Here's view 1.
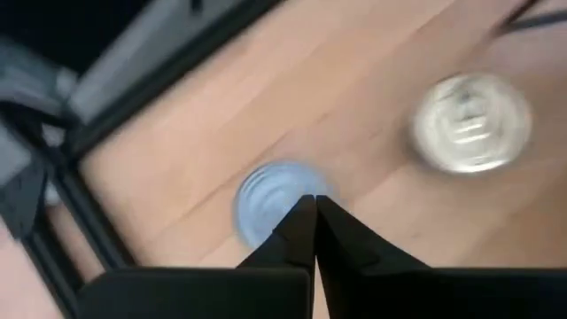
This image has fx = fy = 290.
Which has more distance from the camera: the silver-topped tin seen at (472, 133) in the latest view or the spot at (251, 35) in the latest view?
The more distant is the spot at (251, 35) in the latest view.
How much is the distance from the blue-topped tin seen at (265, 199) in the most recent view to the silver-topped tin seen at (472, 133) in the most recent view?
It comes to 18.7 centimeters.
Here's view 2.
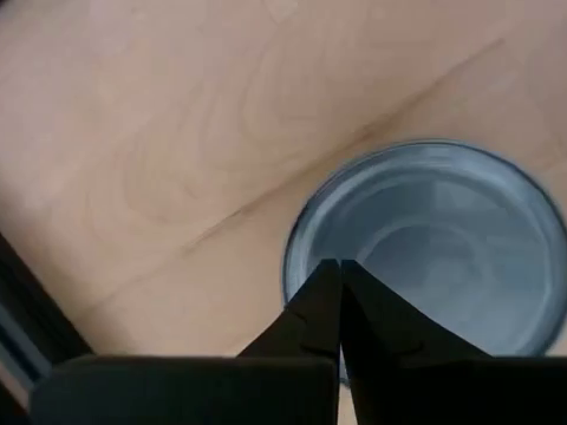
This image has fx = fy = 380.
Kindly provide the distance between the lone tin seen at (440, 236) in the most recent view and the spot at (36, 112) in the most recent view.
Roughly 16.4 centimeters.
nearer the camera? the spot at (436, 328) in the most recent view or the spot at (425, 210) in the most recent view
Pretty sure it's the spot at (436, 328) in the most recent view.
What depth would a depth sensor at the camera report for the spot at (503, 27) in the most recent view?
Around 12.2 centimeters.
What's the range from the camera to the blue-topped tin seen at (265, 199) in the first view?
About 28.0 centimeters from the camera.
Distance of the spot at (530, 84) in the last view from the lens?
Its depth is about 12.4 centimeters.
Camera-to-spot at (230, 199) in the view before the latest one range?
It's about 28.4 centimeters away.
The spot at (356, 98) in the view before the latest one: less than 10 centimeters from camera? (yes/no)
no
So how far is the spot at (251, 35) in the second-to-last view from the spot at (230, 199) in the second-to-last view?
Straight line: 17.5 centimeters.
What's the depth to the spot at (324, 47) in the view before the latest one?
The spot at (324, 47) in the view before the latest one sits about 29.4 centimeters away.
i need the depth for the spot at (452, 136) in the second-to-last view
It's 22.7 centimeters away.
